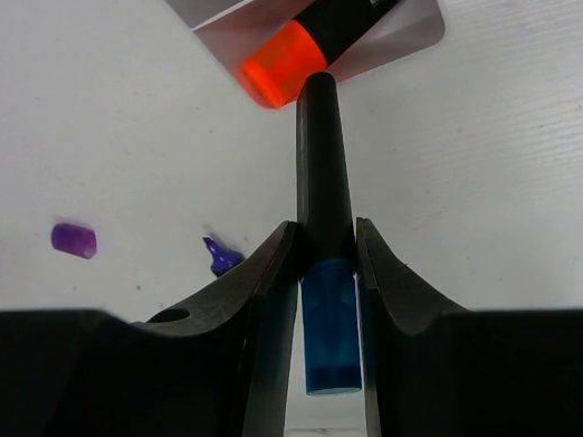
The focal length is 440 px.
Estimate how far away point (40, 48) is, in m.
0.295
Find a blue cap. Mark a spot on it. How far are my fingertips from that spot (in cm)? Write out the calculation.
Where the fingertips would meet: at (328, 229), depth ≈ 14.9 cm
Blue cap: at (332, 336), depth ≈ 11.7 cm
Ahead = object depth - fingertip depth = 11.7 - 14.9 = -3.2 cm
Right of the fingertips ≈ 0.2 cm
Down from the fingertips ≈ 2.5 cm
Straight-line distance = sqrt(ahead^2 + right^2 + down^2) = sqrt((-3.2)^2 + 0.2^2 + 2.5^2) = 4.1 cm
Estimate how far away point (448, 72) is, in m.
0.258
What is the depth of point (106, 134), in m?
0.319
